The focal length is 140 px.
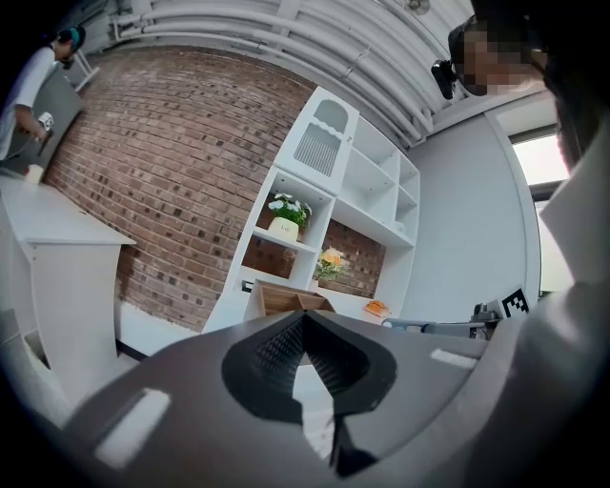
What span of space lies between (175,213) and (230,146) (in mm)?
502

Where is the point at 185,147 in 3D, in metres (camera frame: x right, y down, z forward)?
(-0.709, -0.558, 0.619)

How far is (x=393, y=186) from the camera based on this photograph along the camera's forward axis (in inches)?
32.09

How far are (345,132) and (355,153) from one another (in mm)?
126

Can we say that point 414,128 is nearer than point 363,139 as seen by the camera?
No

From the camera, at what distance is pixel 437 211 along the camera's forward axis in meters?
1.02

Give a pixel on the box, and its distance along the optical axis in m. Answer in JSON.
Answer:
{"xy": [281, 298], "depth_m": 0.319}

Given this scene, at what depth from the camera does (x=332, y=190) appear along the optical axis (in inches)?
23.18

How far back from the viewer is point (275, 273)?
820 mm

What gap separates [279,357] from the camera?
0.211 feet

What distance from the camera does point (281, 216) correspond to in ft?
1.91

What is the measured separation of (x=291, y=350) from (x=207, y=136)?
1.09m

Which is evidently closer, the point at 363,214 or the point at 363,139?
the point at 363,214

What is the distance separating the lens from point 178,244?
0.62 m

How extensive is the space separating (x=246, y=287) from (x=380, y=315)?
32.30 inches

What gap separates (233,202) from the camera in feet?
2.44

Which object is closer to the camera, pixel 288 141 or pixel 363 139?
pixel 288 141

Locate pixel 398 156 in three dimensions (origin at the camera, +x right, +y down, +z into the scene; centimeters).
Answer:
(68.3, -61.0, 84.8)
